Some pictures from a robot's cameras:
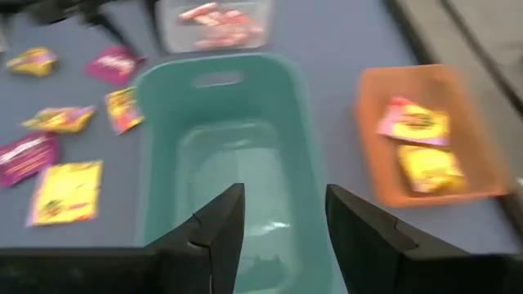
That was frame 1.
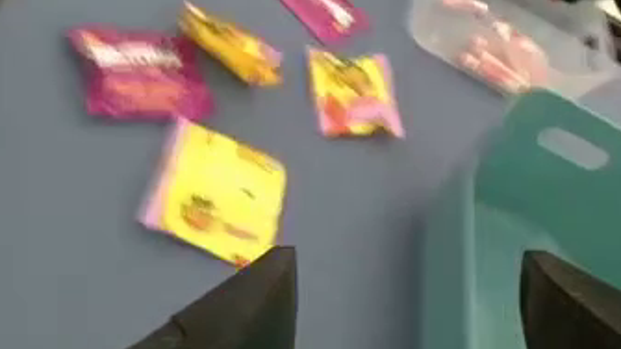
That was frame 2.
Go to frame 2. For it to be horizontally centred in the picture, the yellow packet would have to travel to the right.
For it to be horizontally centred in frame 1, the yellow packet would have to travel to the left.
